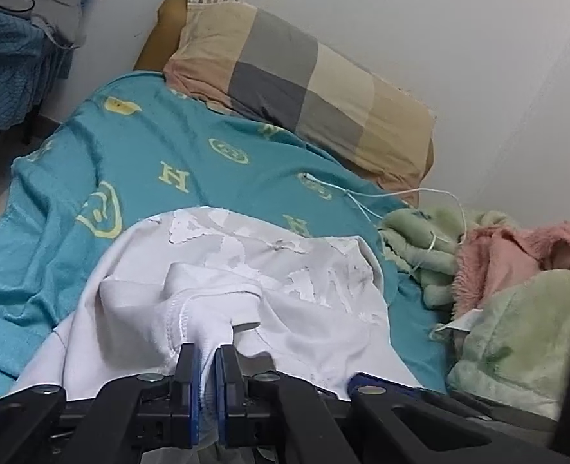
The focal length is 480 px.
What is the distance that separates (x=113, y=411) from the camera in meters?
0.082

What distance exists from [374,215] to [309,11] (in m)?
0.604

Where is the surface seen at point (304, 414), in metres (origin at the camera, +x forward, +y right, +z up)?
(0.087, 0.005, -0.035)

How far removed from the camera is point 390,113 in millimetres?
1157

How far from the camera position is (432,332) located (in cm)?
67.3

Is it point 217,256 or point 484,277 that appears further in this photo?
point 484,277

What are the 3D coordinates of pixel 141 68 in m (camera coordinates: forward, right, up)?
(1.076, -0.335, 0.397)

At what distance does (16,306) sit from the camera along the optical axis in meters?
0.286

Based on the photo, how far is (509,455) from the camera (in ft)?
0.224

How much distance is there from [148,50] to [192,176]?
1.964ft

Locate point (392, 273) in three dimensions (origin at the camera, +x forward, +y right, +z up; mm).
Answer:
(719, 165, -62)

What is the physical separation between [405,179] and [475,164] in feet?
1.416

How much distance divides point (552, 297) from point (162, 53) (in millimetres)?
940

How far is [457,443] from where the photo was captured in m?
0.079

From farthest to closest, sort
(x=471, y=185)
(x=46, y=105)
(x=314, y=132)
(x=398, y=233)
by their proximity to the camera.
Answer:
(x=471, y=185) → (x=46, y=105) → (x=314, y=132) → (x=398, y=233)

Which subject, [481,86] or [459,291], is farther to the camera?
[481,86]

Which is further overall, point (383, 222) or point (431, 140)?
point (431, 140)

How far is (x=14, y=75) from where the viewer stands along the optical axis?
80.7cm

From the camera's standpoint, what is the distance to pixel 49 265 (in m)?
0.320

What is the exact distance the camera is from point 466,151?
4.658 ft

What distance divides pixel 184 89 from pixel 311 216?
1.269ft

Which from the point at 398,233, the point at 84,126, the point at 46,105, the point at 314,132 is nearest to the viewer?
the point at 84,126

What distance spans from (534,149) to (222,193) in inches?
43.77
